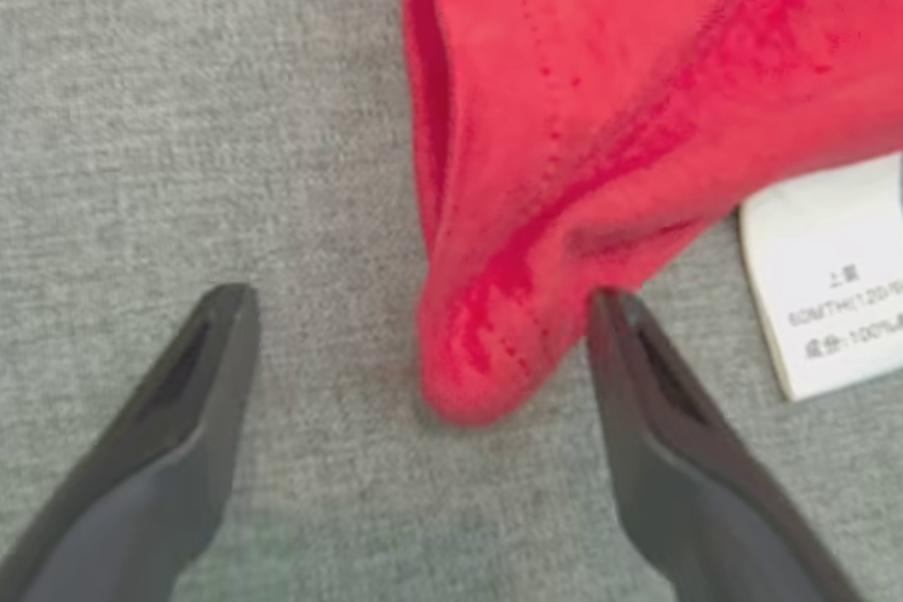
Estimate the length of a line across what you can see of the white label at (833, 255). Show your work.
Physical size ~ 3.0 cm
Opposite edges: (814, 173), (862, 379)
Apparent size = sqrt((862 - 814)**2 + (379 - 173)**2) = 212 px
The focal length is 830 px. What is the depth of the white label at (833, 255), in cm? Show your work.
Distance from the camera = focal length * physical size / apparent size = 830 * 3.0 / 212 = 11.7 cm
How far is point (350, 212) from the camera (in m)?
0.110
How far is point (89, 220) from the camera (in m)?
0.104
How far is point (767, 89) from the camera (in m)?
0.122
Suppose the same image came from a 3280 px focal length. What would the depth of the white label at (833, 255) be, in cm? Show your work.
Distance from the camera = focal length * physical size / apparent size = 3280 * 3.0 / 212 = 46.4 cm
